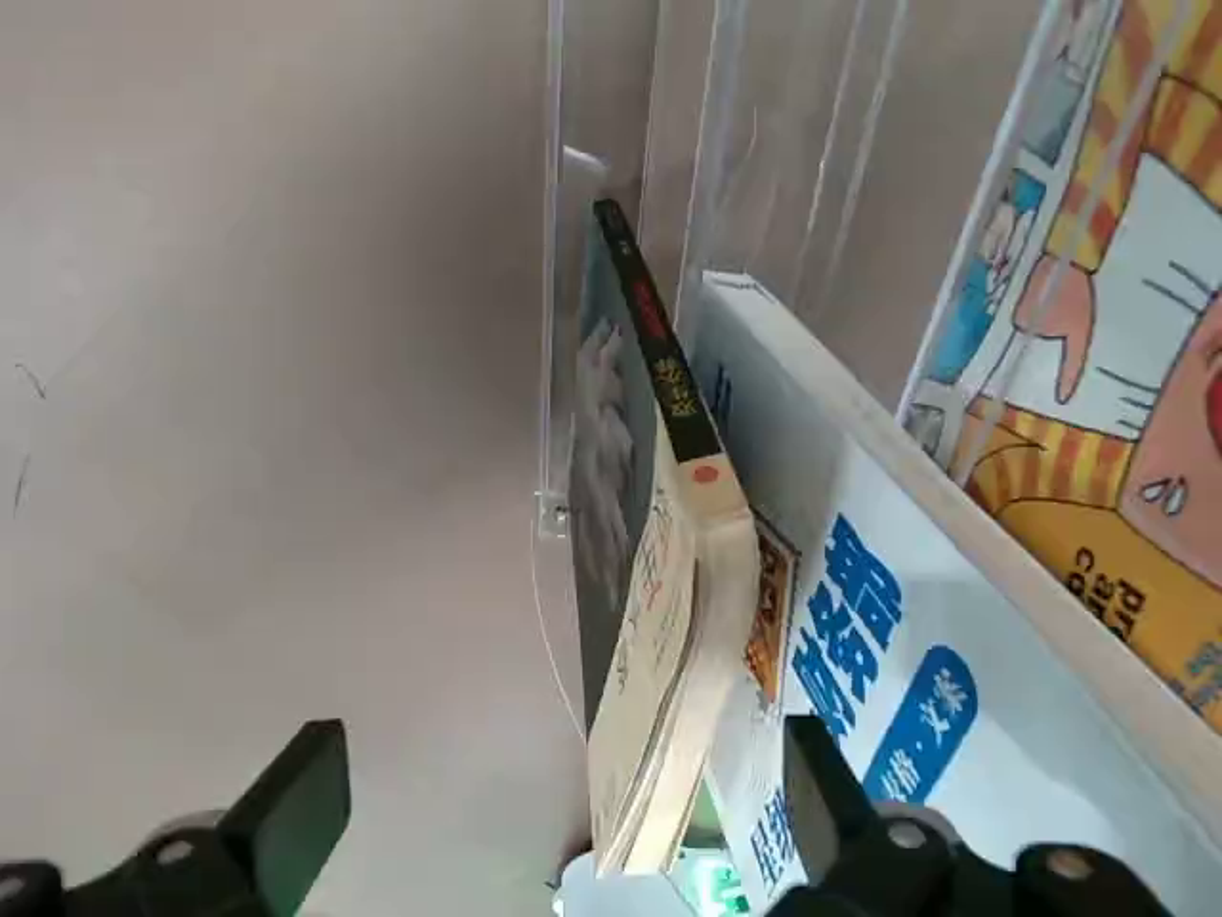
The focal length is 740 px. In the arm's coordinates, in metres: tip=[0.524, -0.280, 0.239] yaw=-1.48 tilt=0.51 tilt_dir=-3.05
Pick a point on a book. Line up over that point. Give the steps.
Book: pixel (663, 533)
Where the gripper would land: (592, 361)
Offset right in the picture: about 0.021 m
Offset up in the picture: about 0.009 m (measured parallel to the ground, though from here the point appears below the landing spot)
Picture right, in the arm's axes = (cos(yaw), sin(yaw)) = (cos(-1.48), sin(-1.48)) = (0.091, -0.996)
Picture up, in the arm's axes = (-sin(yaw), cos(yaw)) = (0.996, 0.091)
Move = offset right * picture right + offset up * picture up = 0.021 * (0.091, -0.996) + 0.009 * (0.996, 0.091) = (0.011, -0.020) m
New position = tip + move = (0.524, -0.280) + (0.011, -0.020) = (0.535, -0.300) m
Length of the move = sqrt(0.011^2 + (-0.020)^2) = 0.023 m
Lined up to begin with (within 0.02 m)? 0.023 >= 0.02, so no
